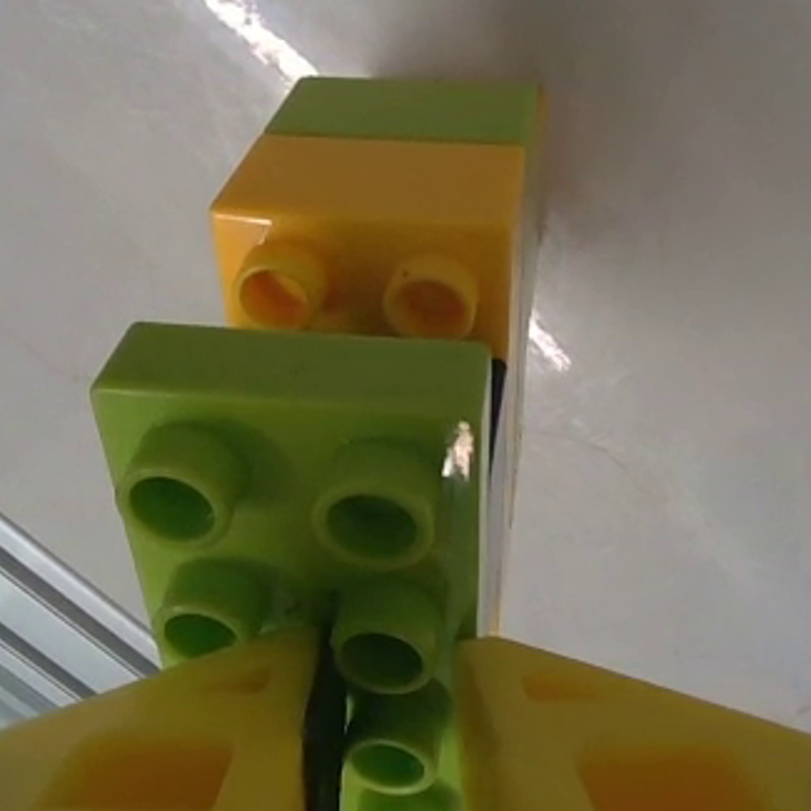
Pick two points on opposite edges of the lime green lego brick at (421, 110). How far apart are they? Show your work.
Real size ~ 3.3 cm
Edges: (282, 102), (541, 117)
Apparent size = sqrt((541 - 282)**2 + (117 - 102)**2) = 259 px
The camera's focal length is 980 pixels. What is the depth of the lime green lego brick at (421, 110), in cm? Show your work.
Depth = focal length * real size / apparent size = 980 * 3.3 / 259 = 12.5 cm
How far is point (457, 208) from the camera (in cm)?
10.3
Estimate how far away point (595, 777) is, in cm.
6.6
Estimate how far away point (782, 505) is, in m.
0.209
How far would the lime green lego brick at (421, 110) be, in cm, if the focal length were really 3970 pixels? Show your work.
Depth = focal length * real size / apparent size = 3970 * 3.3 / 259 = 50.6 cm
